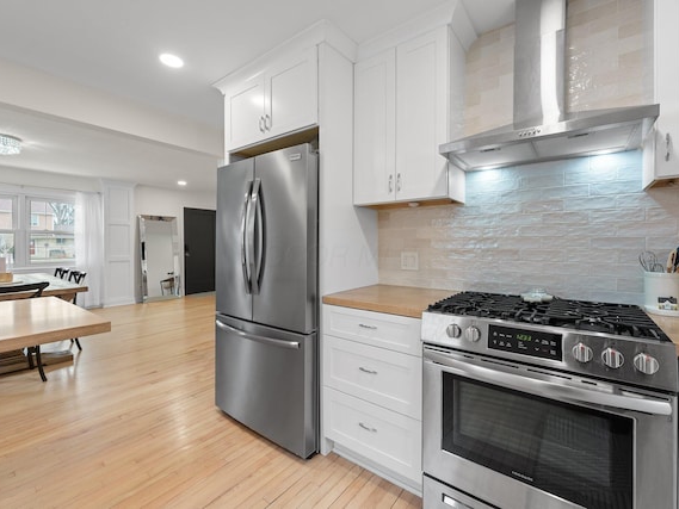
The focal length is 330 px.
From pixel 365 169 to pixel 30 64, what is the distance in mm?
2464

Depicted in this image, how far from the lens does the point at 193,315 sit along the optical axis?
5.72 metres

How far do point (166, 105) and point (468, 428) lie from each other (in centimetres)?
332

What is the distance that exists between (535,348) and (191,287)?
797 cm

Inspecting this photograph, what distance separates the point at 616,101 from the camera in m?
1.56

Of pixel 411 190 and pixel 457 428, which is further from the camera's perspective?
pixel 411 190

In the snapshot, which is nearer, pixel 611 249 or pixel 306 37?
pixel 611 249

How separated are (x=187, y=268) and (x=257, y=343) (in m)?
6.54

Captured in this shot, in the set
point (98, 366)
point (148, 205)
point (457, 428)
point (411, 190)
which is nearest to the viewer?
point (457, 428)

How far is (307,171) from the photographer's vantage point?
71.5 inches

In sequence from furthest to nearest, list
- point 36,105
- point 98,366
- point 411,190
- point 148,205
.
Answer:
1. point 148,205
2. point 98,366
3. point 36,105
4. point 411,190

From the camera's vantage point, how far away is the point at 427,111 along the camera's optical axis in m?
1.81

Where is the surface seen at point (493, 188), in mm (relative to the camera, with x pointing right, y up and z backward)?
(899, 384, -1906)

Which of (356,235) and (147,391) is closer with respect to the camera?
(356,235)

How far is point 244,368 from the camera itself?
2.15 meters

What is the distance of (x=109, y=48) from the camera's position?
2.07 m

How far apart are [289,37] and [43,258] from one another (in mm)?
6559

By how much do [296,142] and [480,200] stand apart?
1.29m

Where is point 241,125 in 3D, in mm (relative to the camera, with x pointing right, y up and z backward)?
(-703, 927, -2349)

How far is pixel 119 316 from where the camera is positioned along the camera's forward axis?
5.63 m

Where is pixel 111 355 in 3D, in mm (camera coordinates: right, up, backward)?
(-2553, -1135, -3663)

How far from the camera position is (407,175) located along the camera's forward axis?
189cm

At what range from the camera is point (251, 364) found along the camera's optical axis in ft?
6.90
